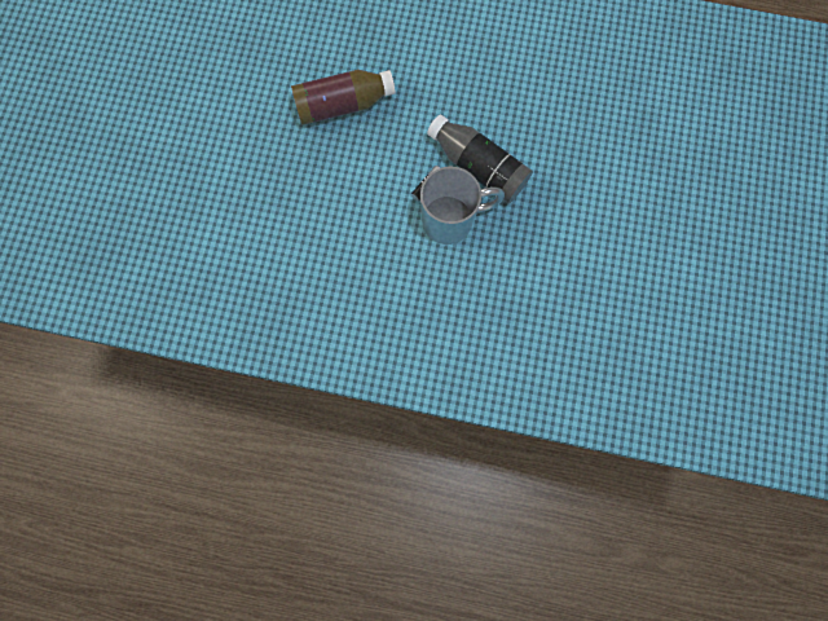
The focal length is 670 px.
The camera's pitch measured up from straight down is 13 deg.
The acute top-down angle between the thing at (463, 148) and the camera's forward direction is 53 deg.
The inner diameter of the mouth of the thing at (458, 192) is 0.066 metres.
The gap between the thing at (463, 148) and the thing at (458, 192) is 0.008 metres.
